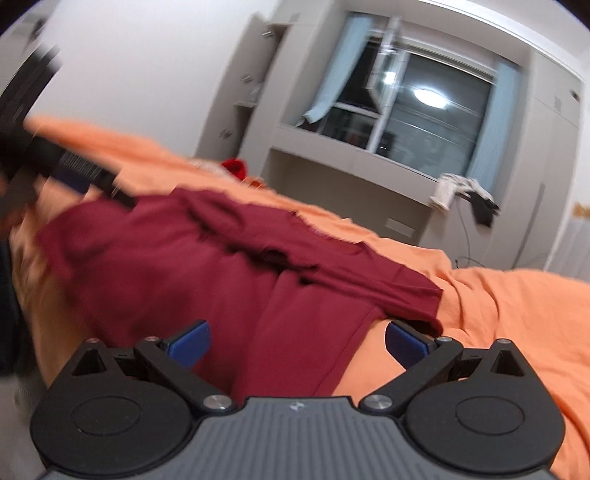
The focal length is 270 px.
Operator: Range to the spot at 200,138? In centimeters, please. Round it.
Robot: 206 centimeters
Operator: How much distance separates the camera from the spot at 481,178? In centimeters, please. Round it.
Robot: 186 centimeters
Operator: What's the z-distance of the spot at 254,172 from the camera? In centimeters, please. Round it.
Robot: 217 centimeters
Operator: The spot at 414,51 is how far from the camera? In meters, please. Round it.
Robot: 2.01 meters
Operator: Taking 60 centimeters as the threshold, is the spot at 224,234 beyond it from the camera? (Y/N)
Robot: N
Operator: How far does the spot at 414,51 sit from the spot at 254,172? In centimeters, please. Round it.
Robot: 209 centimeters
